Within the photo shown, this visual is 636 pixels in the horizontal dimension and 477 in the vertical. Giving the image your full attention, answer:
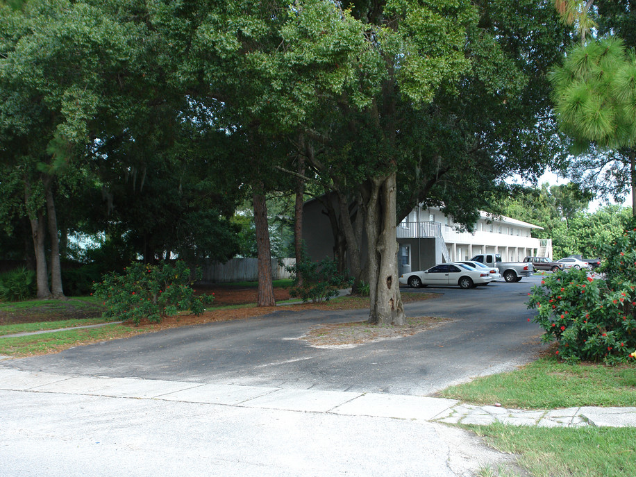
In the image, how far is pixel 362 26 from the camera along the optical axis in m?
11.3

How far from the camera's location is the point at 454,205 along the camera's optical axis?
2612 centimetres

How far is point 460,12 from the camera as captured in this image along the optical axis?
467 inches

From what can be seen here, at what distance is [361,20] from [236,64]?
9.90ft

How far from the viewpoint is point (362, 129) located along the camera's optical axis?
1400 cm

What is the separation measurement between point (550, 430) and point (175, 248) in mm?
27862

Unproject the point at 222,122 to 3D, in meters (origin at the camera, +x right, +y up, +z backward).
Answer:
(-2.57, 3.14, -15.60)

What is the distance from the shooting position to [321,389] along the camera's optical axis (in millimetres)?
8238

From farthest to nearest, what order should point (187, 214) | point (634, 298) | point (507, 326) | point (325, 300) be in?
point (187, 214) → point (325, 300) → point (507, 326) → point (634, 298)

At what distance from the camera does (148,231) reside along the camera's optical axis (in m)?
30.7

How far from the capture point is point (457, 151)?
59.7ft

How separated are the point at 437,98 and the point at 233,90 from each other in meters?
5.03

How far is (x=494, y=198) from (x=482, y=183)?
4.51 metres

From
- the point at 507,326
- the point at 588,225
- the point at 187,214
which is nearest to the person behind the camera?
the point at 507,326

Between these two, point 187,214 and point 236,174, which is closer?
point 236,174

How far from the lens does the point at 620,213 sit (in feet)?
224

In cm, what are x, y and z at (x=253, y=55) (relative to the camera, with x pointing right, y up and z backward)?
(-125, 359, -1125)

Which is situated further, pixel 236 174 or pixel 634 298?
pixel 236 174

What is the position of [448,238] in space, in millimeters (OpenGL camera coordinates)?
(9901, 2, -42649)

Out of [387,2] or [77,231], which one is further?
[77,231]

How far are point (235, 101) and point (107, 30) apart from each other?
310 cm

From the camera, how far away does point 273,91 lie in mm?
11549

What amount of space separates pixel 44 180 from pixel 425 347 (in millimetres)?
17771
